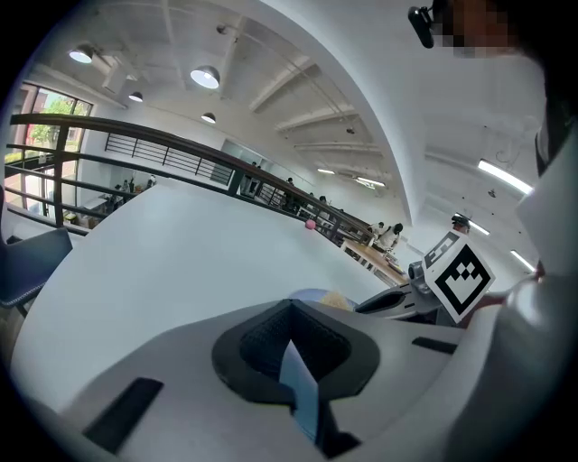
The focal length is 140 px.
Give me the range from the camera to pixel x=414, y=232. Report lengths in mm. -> 4004 millimetres
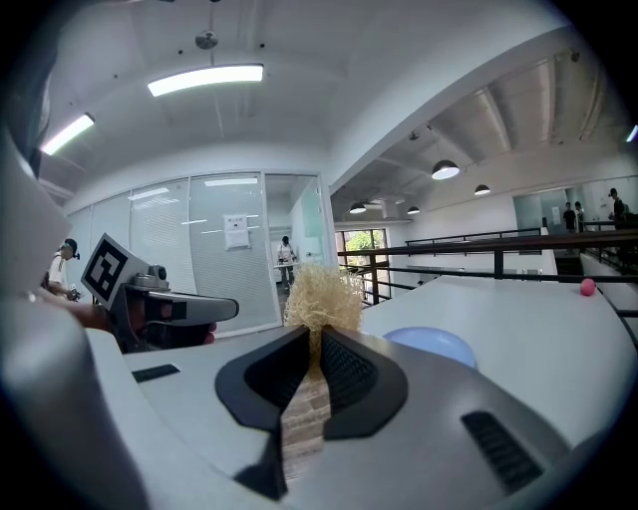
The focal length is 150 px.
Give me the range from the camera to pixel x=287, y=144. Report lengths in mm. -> 2273 millimetres
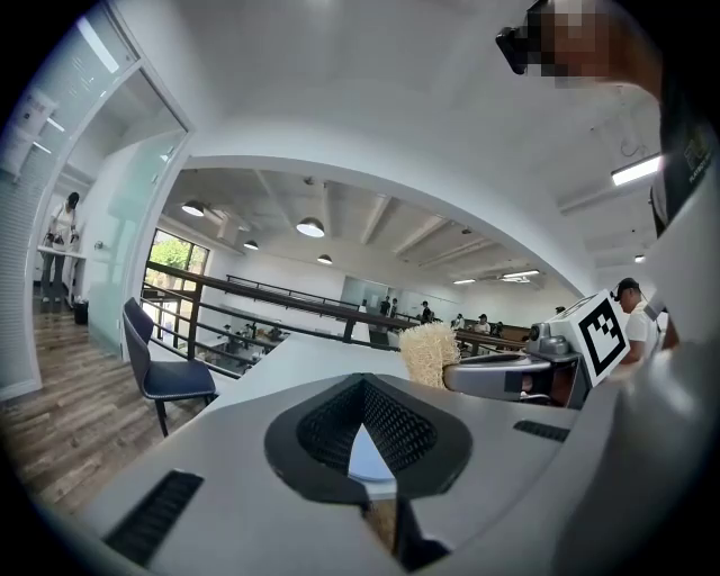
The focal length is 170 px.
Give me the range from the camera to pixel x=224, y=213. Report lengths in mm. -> 3572 millimetres
